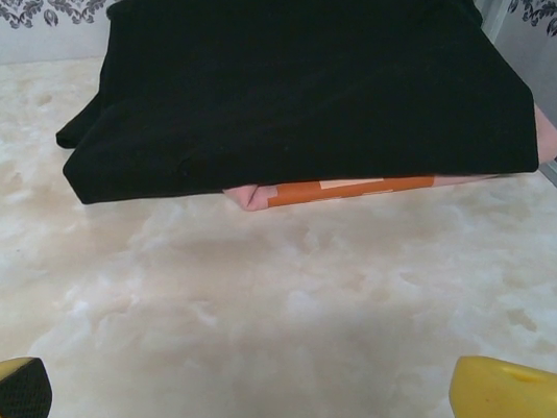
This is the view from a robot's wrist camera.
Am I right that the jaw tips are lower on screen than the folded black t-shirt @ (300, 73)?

Yes.

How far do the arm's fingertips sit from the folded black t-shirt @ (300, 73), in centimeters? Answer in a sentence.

The straight-line distance between the gripper tips and the folded black t-shirt @ (300, 73) is 25.2 centimetres.

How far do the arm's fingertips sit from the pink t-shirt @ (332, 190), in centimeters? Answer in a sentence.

The straight-line distance between the gripper tips and the pink t-shirt @ (332, 190) is 17.8 centimetres.

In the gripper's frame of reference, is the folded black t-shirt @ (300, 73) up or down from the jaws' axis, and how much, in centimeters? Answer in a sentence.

In the gripper frame, the vertical correction needed to align with the folded black t-shirt @ (300, 73) is 4.1 centimetres up.

